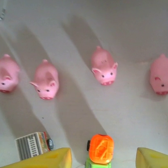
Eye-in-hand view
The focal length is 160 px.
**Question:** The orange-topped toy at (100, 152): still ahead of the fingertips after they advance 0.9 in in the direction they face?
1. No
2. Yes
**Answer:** 2. Yes

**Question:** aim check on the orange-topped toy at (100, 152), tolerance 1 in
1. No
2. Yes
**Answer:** 1. No

